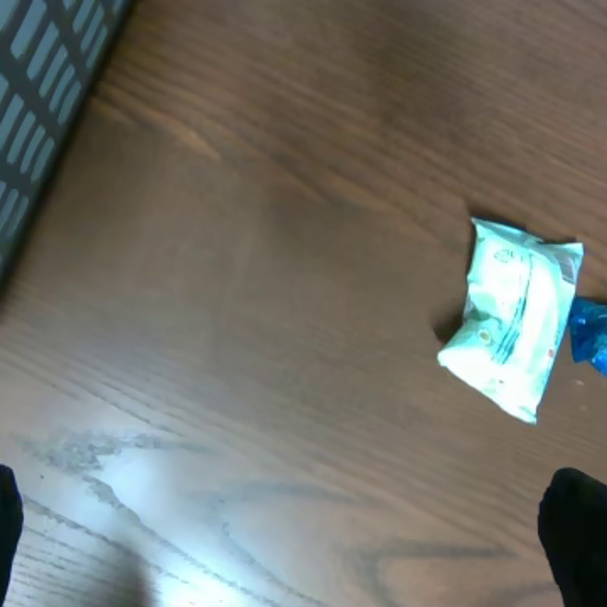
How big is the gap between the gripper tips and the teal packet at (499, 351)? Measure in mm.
286 mm.
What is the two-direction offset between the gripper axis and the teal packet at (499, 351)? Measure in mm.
Right by 141 mm, then down by 106 mm.
